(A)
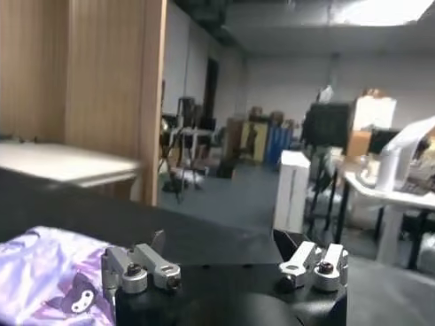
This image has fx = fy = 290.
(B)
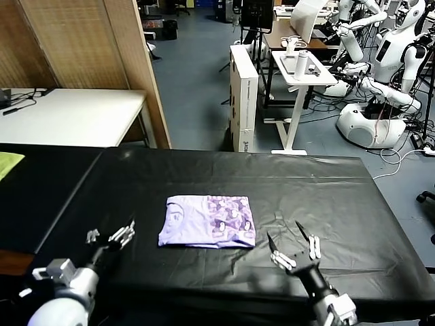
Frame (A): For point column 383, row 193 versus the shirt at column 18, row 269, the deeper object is point column 383, row 193.
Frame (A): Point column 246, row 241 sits 2 feet from the camera.
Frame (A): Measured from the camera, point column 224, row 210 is 12 feet away.
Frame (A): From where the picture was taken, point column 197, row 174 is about 17 feet away.
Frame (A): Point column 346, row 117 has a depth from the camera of 7 feet.
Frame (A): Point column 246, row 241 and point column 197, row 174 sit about 16 feet from each other.
